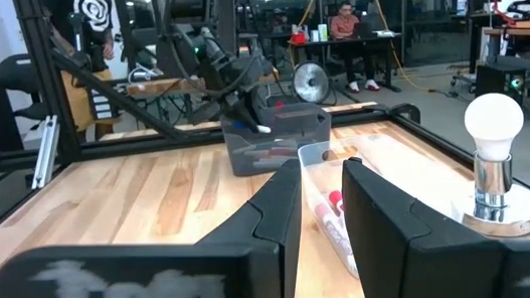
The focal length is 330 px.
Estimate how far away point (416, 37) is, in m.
4.356
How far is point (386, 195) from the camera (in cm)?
7.8
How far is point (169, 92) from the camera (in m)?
1.662
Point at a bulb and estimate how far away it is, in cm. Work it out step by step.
Pixel: (493, 113)
Edges: (494, 94), (494, 160)
Apparent size = 160 − 94 = 66 px
Actual size ≈ 7.5 cm
Distance = focal length × actual size / apparent size = 330 × 7.5 / 66 = 37.5 cm
